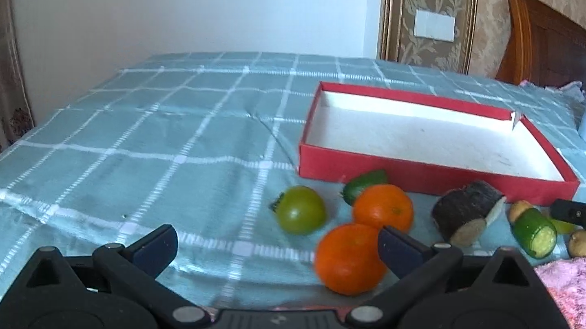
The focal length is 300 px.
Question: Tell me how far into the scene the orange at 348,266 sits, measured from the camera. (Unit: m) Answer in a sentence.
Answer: The camera sees the orange at 348,266 at a depth of 0.152m.

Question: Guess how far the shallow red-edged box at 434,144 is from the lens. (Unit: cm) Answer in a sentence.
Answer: Measured from the camera, the shallow red-edged box at 434,144 is 32.5cm away.

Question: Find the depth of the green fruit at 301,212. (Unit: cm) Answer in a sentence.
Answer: The green fruit at 301,212 has a depth from the camera of 19.5cm.

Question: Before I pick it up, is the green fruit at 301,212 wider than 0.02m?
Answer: Yep.

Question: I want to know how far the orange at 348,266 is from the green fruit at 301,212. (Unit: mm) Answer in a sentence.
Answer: The actual distance between the orange at 348,266 and the green fruit at 301,212 is close to 54mm.

